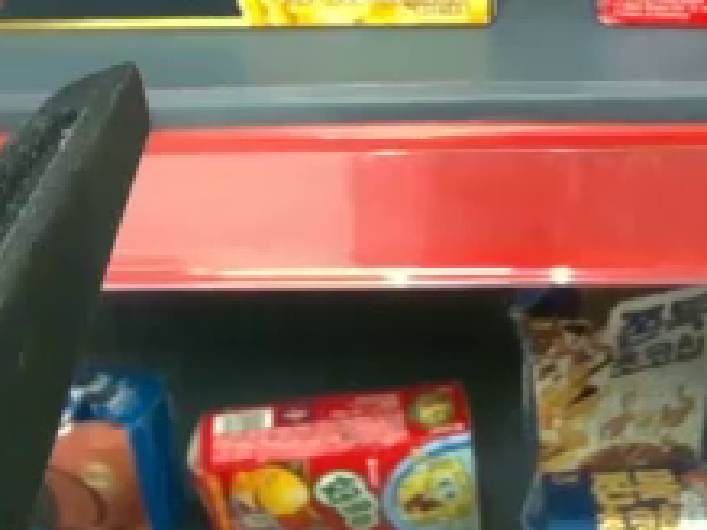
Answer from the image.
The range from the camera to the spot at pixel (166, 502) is 650 mm.
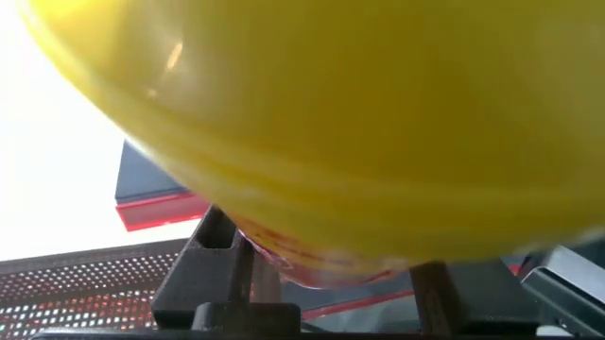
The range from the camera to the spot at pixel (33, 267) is 370 mm.
